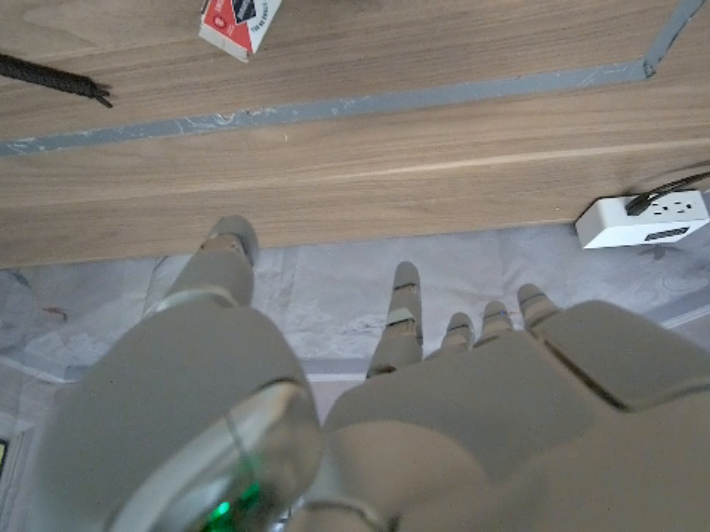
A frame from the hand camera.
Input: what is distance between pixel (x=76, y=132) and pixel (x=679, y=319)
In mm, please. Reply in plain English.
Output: As the crow flies, pixel (x=76, y=132) to pixel (x=679, y=319) is 763 millimeters.
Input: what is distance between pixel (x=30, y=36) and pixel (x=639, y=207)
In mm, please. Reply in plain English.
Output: As the crow flies, pixel (x=30, y=36) to pixel (x=639, y=207) is 630 millimeters.
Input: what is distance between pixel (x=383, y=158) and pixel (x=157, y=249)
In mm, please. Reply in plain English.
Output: As the crow flies, pixel (x=383, y=158) to pixel (x=157, y=249) is 423 millimeters.
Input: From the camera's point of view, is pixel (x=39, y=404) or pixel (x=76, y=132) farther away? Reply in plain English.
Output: Between pixel (x=76, y=132) and pixel (x=39, y=404), the greater distance from the camera belongs to pixel (x=39, y=404).
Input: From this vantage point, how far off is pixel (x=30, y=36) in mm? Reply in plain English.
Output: Pixel (x=30, y=36) lies at roughly 263 millimeters from the camera.
